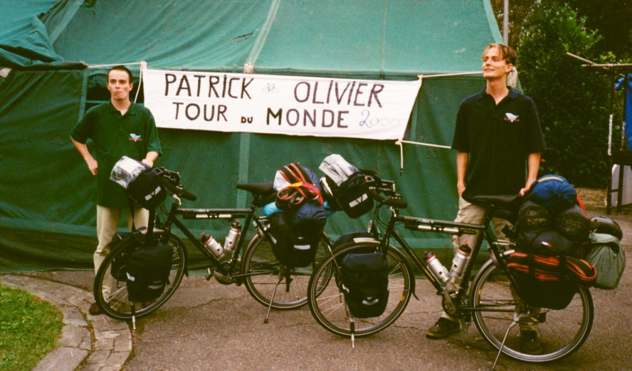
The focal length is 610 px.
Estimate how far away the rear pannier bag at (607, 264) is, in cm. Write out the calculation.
Endpoints: (604, 233), (604, 289)
True size ≈ 36.7 cm
Apparent size = 289 − 233 = 56 px
Distance = focal length × true size / apparent size = 610 × 36.7 / 56 = 399.8 cm
